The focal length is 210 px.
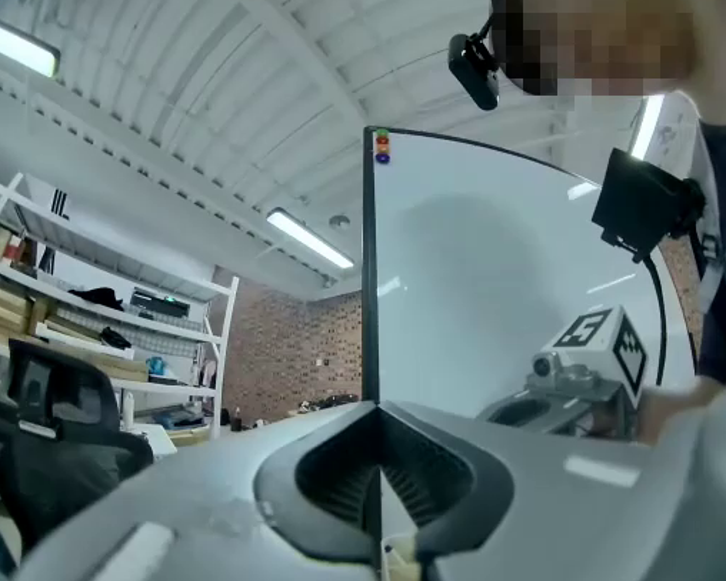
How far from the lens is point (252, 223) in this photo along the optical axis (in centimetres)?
219.5

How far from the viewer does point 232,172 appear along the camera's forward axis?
5.575 feet

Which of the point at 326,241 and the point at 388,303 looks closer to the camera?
the point at 388,303

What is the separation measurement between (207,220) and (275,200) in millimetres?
862

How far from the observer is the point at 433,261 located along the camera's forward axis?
1.019ft

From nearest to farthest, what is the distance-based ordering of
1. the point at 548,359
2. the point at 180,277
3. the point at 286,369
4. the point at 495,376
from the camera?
the point at 548,359 < the point at 495,376 < the point at 180,277 < the point at 286,369

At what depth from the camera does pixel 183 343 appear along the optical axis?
4.942 ft

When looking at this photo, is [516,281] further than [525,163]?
No

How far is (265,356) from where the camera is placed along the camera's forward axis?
341.7cm

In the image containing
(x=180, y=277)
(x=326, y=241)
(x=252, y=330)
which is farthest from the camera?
(x=252, y=330)

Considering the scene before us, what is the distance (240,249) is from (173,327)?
1.47 metres

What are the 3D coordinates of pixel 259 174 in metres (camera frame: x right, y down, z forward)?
(-0.962, -1.072, 1.767)

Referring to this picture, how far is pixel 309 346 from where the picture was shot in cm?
317.1

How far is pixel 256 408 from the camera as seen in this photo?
3.15 m

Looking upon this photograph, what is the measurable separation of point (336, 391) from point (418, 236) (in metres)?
2.85

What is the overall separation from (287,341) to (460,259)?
3449mm

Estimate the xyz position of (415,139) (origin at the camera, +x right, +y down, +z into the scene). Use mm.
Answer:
(117, -350, 431)

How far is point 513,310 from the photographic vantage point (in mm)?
288

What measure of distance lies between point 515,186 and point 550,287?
0.811 feet

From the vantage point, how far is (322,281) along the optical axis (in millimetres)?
3600

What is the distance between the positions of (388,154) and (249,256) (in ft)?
8.66

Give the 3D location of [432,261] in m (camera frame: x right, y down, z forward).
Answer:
(0.103, -0.043, 0.311)

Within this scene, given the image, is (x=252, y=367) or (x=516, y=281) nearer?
(x=516, y=281)
